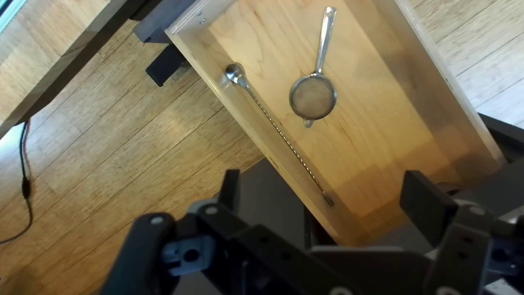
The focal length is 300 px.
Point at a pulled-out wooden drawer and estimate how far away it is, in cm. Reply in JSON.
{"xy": [403, 125], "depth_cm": 49.8}
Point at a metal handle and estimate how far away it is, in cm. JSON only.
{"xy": [330, 12], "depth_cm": 45.5}
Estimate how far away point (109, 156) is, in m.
1.38
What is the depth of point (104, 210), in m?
1.47
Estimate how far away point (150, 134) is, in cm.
132.4
